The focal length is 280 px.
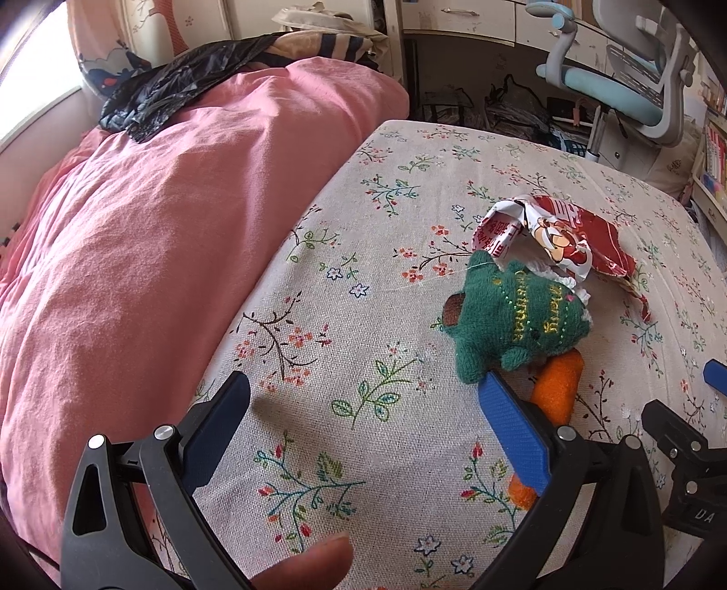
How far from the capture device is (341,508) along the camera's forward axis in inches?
3.33

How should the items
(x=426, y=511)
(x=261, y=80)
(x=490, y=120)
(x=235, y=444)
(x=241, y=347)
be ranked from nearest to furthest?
(x=426, y=511), (x=235, y=444), (x=241, y=347), (x=261, y=80), (x=490, y=120)

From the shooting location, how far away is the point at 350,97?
0.319 metres

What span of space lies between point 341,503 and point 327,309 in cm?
9.1

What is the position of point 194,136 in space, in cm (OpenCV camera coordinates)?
(-16.4, -16.0, 20.8)

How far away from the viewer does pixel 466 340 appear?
10.7cm

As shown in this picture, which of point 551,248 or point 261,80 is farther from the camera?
point 261,80

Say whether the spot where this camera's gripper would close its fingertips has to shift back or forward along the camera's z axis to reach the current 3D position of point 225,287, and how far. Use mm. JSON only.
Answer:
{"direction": "forward", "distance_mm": 22}

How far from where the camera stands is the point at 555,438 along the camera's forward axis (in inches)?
2.42

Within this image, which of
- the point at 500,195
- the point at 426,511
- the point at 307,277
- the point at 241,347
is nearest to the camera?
the point at 426,511

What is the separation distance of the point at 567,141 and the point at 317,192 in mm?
1387

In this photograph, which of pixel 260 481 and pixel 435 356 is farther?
pixel 435 356

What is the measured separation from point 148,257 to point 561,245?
216 mm

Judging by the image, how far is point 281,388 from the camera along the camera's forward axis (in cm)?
11.7

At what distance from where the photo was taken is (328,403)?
0.112m

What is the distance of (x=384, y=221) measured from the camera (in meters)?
0.180

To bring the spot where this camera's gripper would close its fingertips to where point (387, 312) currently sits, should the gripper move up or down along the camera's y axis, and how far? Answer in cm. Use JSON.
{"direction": "up", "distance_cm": 2.8}

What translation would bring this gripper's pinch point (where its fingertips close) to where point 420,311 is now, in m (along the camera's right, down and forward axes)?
(0.030, -0.028, 0.007)

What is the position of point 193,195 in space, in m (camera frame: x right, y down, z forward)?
(-0.117, -0.072, 0.163)

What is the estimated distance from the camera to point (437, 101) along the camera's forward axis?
3.457 ft

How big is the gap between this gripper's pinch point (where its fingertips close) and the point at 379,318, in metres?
0.027

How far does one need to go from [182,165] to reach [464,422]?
0.247 meters

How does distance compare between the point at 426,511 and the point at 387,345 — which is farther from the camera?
the point at 387,345

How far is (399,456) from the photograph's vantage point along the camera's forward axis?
0.096 meters

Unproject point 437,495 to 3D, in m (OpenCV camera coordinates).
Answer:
(0.029, 0.075, 0.085)

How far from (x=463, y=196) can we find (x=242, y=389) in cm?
19.3

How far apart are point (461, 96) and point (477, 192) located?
1320mm
